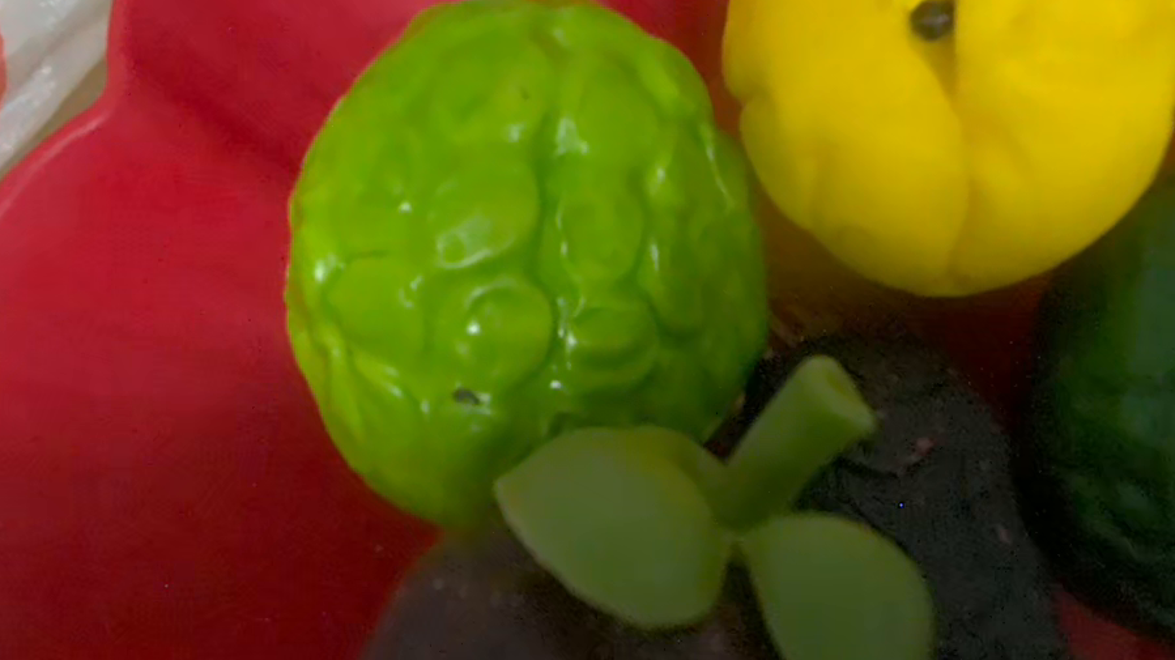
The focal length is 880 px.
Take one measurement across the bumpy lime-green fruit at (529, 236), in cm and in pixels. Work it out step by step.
Physical size ≈ 6.5 cm
Edges: (288, 325), (741, 159)
Size in pixels = √((741 - 288)² + (325 - 159)²) = 482 px
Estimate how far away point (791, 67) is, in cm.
12.0
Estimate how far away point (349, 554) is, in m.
0.151
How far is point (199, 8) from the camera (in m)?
0.143
